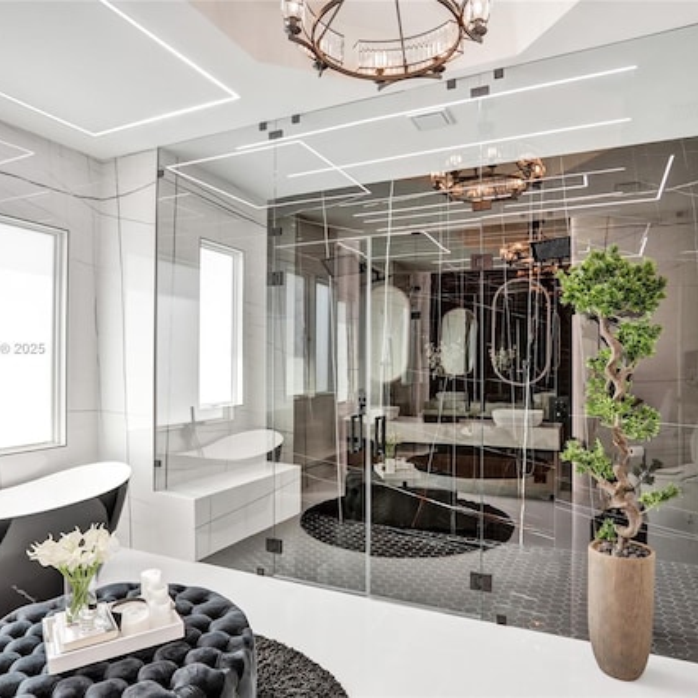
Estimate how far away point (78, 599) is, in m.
2.057
